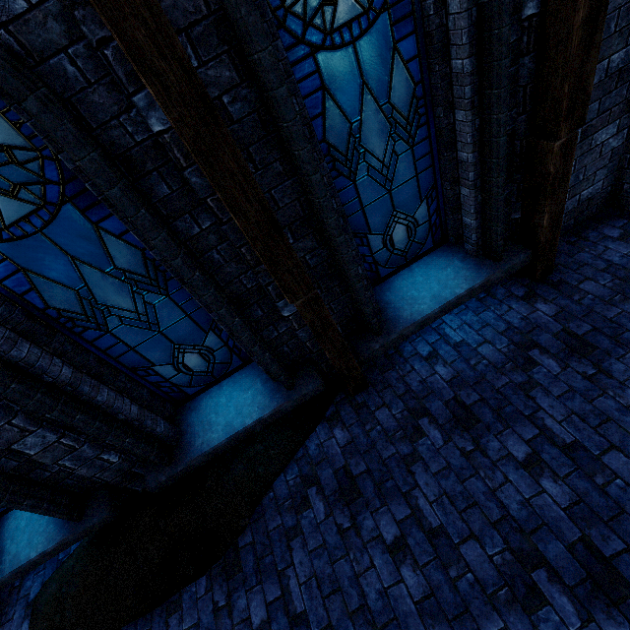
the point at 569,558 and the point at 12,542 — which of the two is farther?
the point at 12,542

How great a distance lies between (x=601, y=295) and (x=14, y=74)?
5.48 meters

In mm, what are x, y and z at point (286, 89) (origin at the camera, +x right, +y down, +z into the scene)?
(-184, -1481, 2064)

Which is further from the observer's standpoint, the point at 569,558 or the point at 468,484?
the point at 468,484

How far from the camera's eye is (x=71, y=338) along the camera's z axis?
3.16 meters

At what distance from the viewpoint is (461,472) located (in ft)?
10.3

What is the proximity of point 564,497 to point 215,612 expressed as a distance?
3524 mm

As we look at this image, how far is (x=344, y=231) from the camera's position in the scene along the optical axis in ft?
10.1

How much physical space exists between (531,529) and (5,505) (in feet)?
16.5

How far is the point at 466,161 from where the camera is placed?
10.5 ft

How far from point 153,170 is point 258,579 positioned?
12.9ft

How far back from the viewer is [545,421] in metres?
3.16

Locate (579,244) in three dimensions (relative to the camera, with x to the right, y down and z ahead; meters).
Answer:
(3.63, -0.97, 4.32)

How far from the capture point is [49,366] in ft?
9.22

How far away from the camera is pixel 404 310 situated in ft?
12.9

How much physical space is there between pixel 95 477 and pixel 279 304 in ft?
10.1

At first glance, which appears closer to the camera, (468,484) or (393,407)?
(468,484)

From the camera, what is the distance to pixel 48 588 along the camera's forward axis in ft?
13.1

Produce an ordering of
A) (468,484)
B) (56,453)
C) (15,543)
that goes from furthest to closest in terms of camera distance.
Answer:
1. (15,543)
2. (56,453)
3. (468,484)

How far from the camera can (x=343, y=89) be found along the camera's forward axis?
9.07 feet

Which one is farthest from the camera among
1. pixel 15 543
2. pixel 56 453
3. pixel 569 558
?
pixel 15 543

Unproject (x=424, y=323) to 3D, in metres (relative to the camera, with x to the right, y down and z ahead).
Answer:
(1.35, 0.10, 3.87)

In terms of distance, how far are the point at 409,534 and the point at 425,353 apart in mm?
2028
